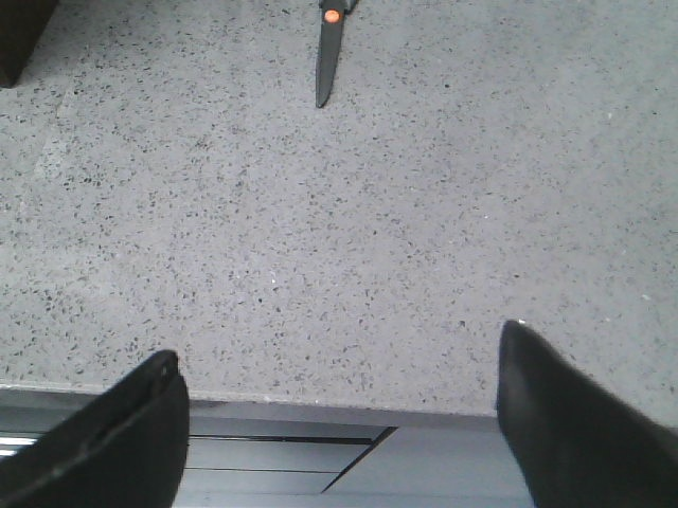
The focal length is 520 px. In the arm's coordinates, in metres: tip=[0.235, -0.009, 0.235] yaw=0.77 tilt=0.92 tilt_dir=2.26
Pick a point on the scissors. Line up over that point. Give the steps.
Scissors: at (333, 36)
Going straight down, the gripper lands at: (318, 474)
Offset right in the image ≈ 0.007 m
Offset up in the image ≈ 0.279 m
Image right, in the arm's axes = (cos(yaw), sin(yaw)) = (cos(0.77), sin(0.77)) = (0.718, 0.696)
Image up, in the arm's axes = (-sin(yaw), cos(yaw)) = (-0.696, 0.718)
Move = offset right * image right + offset up * image up = 0.007 * (0.718, 0.696) + 0.279 * (-0.696, 0.718) = (-0.189, 0.205) m
New position = tip + move = (0.235, -0.009) + (-0.189, 0.205) = (0.046, 0.196) m
Length of the move = sqrt((-0.189)^2 + 0.205^2) = 0.279 m
Lined up before moving (within 0.02 m)? 0.279 >= 0.02, so no
